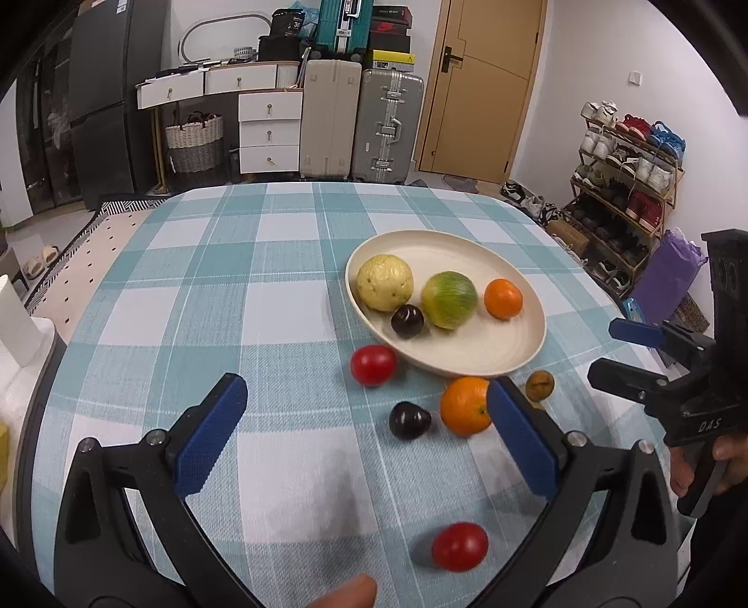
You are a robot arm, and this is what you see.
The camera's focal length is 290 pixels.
Question: Seen from the camera, is the motion right or left when the hand shifts sideways from where the red tomato near (372, 364) is to where the brown fruit near (538, 387) is?
Answer: right

Question: A box must be placed so both the brown fruit near (538, 387) and the red tomato near (372, 364) are to its left in the image. Which one should it sit just beside, the brown fruit near (538, 387) or the red tomato near (372, 364)?
Answer: the brown fruit

